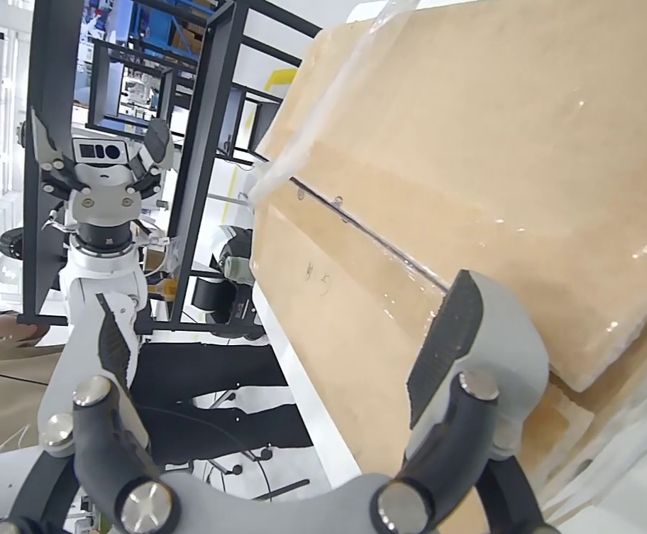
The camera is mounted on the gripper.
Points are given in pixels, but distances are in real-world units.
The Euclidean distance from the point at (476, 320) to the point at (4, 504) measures 67 cm.
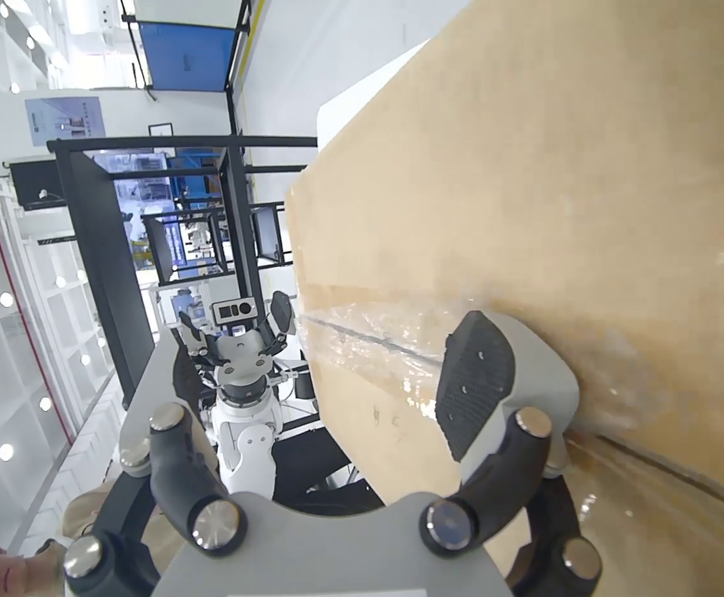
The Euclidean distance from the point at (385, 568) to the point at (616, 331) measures 8 cm.
